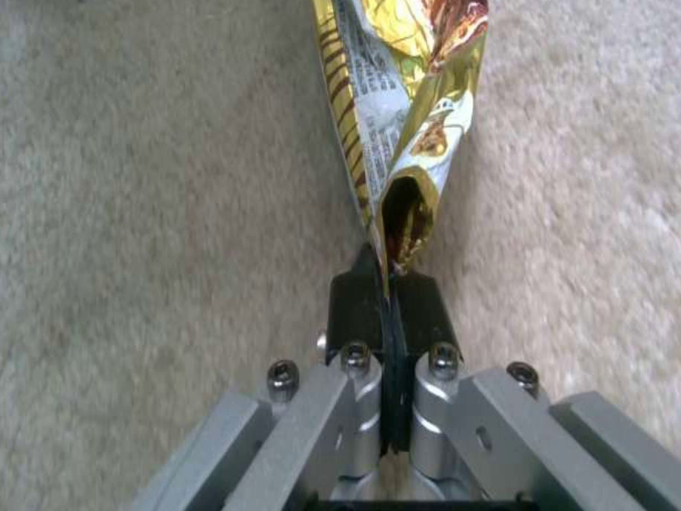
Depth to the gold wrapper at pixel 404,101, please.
Depth: 13.1 cm.
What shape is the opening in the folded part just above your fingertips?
It is a rounded, tube-like opening.
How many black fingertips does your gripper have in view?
There are two black fingertips.
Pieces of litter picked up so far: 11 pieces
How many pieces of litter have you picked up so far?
11 pieces
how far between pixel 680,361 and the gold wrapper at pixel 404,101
Close to 11.7 cm.
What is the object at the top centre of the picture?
It is a crumpled, shiny gold food wrapper.
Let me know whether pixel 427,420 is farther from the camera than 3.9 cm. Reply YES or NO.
YES
